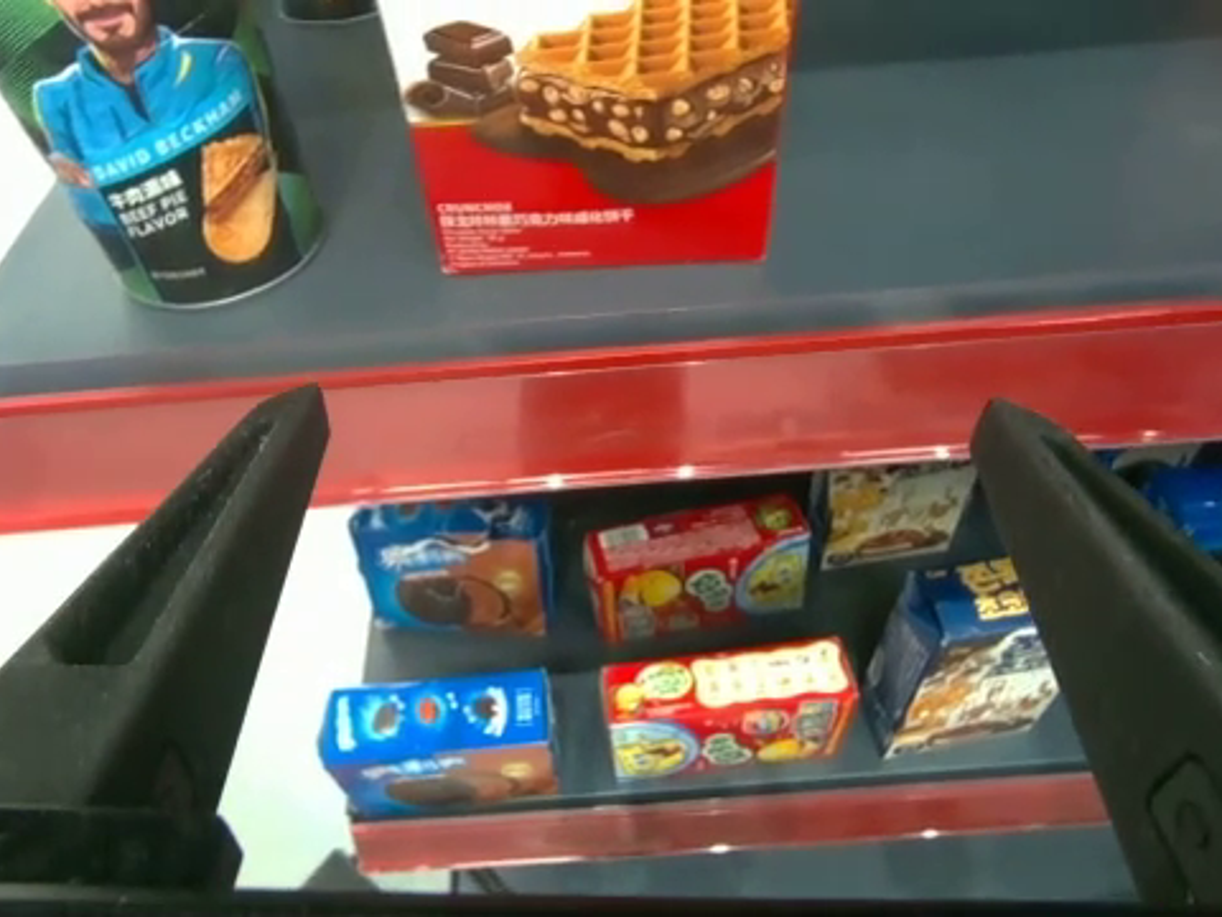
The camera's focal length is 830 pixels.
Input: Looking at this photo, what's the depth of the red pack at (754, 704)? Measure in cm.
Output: approx. 47.6 centimeters
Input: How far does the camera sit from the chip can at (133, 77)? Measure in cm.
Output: approx. 20.1 centimeters
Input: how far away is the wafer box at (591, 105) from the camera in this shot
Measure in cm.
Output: approx. 20.6 centimeters
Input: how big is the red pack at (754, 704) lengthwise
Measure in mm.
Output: approx. 143 millimeters
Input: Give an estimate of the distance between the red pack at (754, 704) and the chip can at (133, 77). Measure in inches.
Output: approx. 16.3 inches
